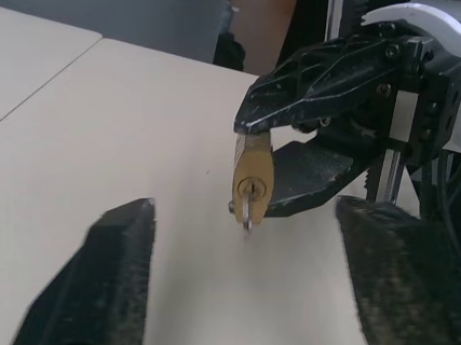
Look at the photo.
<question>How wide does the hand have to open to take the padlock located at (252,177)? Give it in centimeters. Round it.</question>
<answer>1 cm.</answer>
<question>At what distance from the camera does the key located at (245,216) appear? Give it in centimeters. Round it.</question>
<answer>12 cm.</answer>
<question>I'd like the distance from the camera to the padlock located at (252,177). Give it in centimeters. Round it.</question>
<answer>11 cm.</answer>
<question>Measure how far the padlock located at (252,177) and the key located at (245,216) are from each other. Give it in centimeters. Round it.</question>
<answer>1 cm.</answer>
